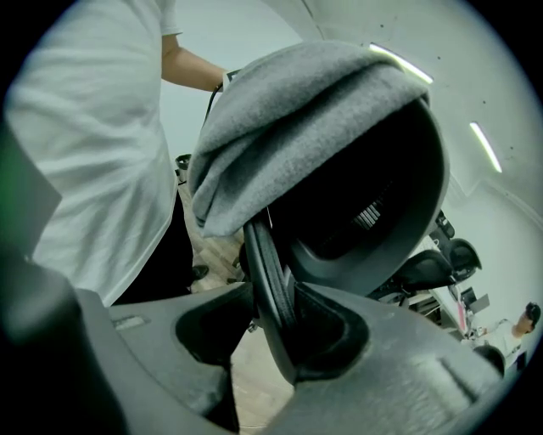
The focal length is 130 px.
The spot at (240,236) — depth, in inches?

roughly 53.8 inches

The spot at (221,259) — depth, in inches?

roughly 45.7 inches

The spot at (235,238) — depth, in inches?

roughly 52.7 inches

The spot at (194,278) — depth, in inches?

roughly 37.8 inches

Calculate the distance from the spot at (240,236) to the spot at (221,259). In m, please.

roughly 0.318 metres

